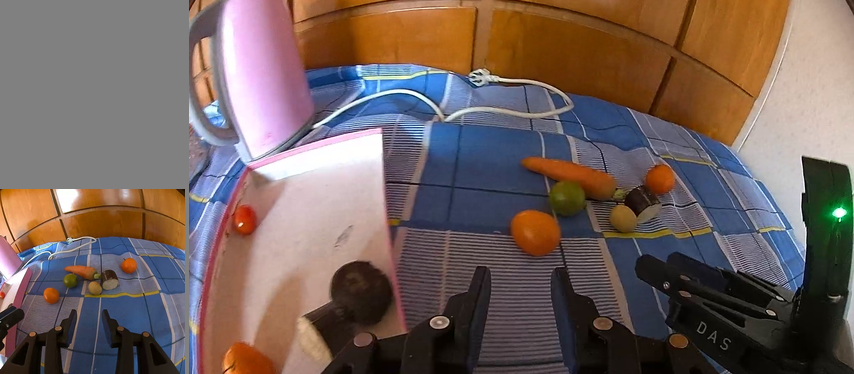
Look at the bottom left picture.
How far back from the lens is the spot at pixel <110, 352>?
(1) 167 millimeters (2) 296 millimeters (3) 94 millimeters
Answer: (3)
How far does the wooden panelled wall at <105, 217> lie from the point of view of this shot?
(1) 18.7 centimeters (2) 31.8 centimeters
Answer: (2)
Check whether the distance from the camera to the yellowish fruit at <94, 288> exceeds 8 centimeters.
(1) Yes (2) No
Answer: (1)
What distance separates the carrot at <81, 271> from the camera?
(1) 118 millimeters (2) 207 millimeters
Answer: (2)
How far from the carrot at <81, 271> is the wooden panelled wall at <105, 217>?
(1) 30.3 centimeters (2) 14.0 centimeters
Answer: (1)
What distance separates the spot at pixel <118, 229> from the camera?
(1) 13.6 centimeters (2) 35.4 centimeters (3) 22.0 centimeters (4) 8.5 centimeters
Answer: (2)
